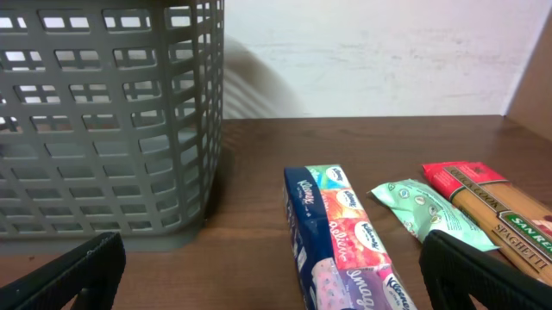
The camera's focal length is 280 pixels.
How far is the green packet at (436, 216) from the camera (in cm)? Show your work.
Physical size: about 5.1 cm
Edges: (419, 239), (448, 202)
Size in pixels = sqrt((448 - 419)^2 + (239 - 202)^2) = 47 px
Distance = focal length * physical size / size in pixels = 280 * 5.1 / 47 = 30.4 cm
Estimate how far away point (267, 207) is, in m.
0.367
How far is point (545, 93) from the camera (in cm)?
54.9
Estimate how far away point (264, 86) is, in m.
0.592
